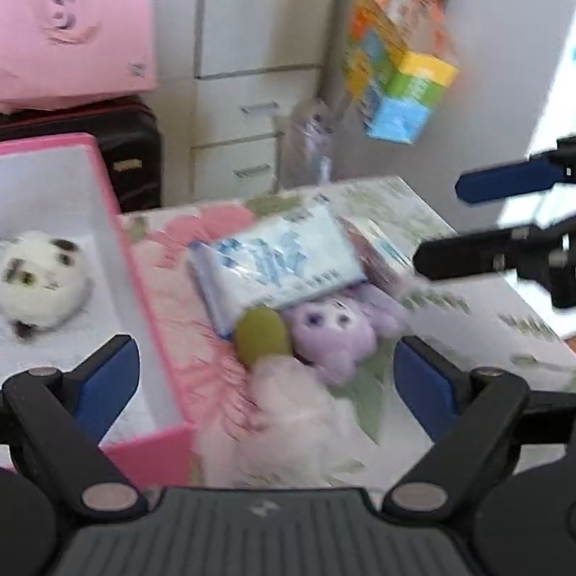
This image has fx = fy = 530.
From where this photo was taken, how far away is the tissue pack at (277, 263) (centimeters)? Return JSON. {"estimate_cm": 41.8}
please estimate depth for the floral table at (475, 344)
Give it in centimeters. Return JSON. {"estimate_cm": 43.5}
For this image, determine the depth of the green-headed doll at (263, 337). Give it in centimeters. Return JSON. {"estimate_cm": 37.8}
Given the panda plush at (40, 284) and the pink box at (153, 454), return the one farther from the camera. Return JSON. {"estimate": "panda plush"}
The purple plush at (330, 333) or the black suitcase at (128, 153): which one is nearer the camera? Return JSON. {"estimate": "purple plush"}
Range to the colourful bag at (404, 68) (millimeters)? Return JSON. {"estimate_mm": 861}
